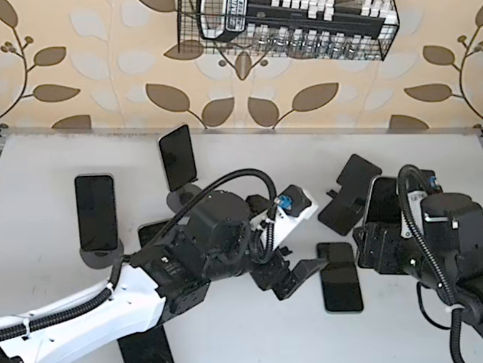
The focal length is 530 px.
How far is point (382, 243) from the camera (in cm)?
71.1
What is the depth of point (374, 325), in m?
0.949
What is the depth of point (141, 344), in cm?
77.3
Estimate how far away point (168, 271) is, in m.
0.603
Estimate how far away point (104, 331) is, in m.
0.526
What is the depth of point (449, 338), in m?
0.550
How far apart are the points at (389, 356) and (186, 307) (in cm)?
46.1
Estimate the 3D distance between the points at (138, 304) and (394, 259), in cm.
36.9
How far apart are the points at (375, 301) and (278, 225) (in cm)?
39.7
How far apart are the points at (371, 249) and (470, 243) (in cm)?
15.3
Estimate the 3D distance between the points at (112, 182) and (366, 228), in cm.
44.2
